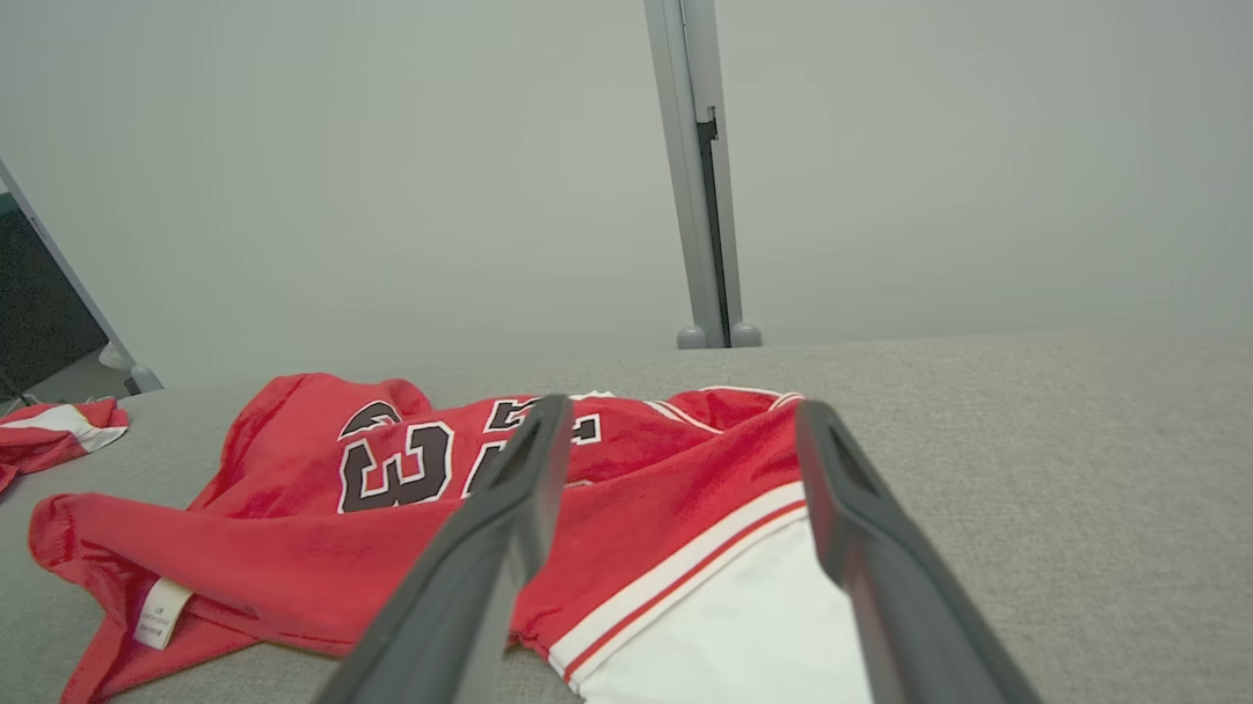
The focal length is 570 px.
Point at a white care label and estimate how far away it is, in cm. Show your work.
Pixel: (165, 602)
Endpoints: (145, 644), (175, 582)
Size in the image = sqrt((175 - 145)^2 + (644 - 582)^2) = 69 px
True size: about 2.9 cm
Depth = focal length * true size / size in the image = 570 * 2.9 / 69 = 24.0 cm
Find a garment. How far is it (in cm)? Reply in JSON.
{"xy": [350, 463], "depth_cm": 29.2}
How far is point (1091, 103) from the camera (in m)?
0.538
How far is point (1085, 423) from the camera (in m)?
0.305
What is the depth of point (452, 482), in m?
0.258
